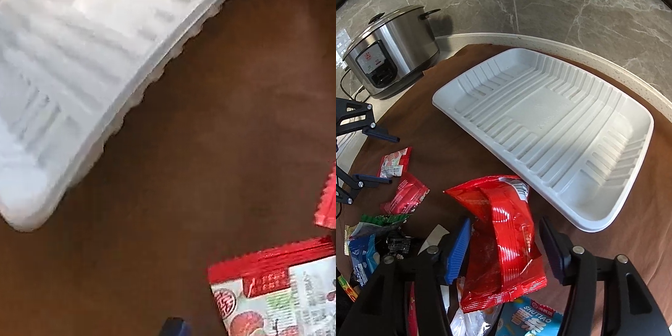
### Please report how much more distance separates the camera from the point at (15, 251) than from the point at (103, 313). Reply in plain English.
The camera's distance to the point at (15, 251) is greater than its distance to the point at (103, 313) by 33mm.

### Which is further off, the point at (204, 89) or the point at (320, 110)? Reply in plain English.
Looking at the point at (204, 89) and the point at (320, 110), the one further back is the point at (204, 89).

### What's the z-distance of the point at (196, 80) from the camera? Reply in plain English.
In this image, the depth of the point at (196, 80) is roughly 174mm.

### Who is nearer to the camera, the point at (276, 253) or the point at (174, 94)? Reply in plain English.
Between the point at (174, 94) and the point at (276, 253), the nearer to the camera turns out to be the point at (276, 253).

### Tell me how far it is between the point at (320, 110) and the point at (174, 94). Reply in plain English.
A straight line from the point at (320, 110) to the point at (174, 94) would be 68mm long.

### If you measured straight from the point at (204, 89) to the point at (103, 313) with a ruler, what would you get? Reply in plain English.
The actual distance between the point at (204, 89) and the point at (103, 313) is close to 107mm.

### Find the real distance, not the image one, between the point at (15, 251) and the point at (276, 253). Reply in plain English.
The estimated distance from the point at (276, 253) to the point at (15, 251) is 133mm.

